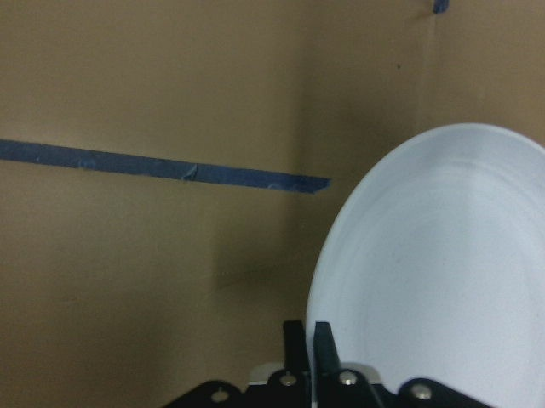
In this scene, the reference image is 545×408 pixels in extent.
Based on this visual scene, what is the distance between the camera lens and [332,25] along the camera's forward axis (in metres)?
0.22

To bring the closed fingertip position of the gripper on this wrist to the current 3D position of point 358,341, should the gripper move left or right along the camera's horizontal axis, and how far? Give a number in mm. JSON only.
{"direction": "right", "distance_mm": 33}

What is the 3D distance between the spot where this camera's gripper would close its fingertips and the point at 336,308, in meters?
0.06

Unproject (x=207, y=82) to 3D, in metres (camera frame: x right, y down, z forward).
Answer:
(-0.035, -0.062, 0.203)

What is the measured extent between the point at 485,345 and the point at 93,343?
0.22m

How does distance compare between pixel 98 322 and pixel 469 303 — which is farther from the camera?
pixel 469 303

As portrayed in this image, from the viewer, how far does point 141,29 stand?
193 millimetres

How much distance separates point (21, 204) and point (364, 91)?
0.19m

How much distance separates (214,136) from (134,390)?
0.14 m

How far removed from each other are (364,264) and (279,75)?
11.4cm

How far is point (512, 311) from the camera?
233 mm

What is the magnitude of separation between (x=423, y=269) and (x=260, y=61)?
14.6 centimetres

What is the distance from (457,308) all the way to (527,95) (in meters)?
0.14

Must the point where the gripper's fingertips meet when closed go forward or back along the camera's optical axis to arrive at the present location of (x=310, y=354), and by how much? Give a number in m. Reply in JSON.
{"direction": "back", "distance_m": 0.021}

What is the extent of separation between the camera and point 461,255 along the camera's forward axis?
0.23m

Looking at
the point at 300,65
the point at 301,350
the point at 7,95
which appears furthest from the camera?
the point at 300,65

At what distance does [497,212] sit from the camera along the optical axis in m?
0.23

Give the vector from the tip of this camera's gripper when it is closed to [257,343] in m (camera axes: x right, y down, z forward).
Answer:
(-0.022, 0.021, 0.061)

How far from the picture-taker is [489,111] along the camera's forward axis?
0.24 meters

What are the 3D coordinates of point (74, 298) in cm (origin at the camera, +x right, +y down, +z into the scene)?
(-10.1, 4.8, 19.6)

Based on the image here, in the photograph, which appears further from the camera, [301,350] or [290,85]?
[290,85]

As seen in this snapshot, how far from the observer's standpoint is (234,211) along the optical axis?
0.695 feet

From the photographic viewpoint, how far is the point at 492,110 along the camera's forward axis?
0.807 ft

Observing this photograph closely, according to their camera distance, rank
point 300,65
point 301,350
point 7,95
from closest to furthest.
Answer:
point 301,350 < point 7,95 < point 300,65

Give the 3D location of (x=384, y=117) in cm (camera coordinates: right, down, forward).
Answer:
(6.3, -5.0, 22.9)

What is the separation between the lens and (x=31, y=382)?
0.19 m
